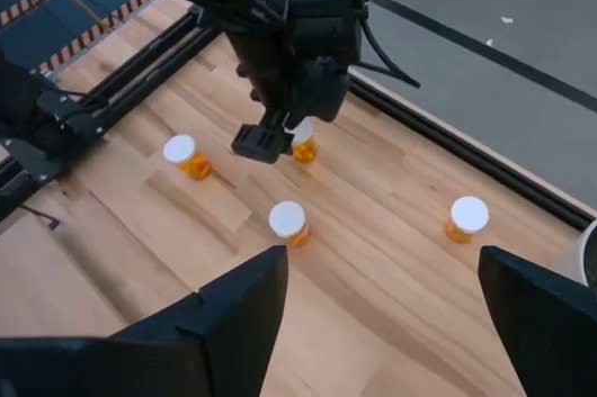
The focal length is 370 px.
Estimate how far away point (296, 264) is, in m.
0.501
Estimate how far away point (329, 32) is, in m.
0.332
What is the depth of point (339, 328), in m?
0.464
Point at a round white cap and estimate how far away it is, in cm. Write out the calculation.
Location: (179, 149)
Opposite edges: (163, 149), (195, 149)
Span in pixels = 195 - 163 = 32 px
Actual span ≈ 4.6 cm
Distance from the camera = focal length · actual span / span in pixels = 370 · 4.6 / 32 = 53.2 cm
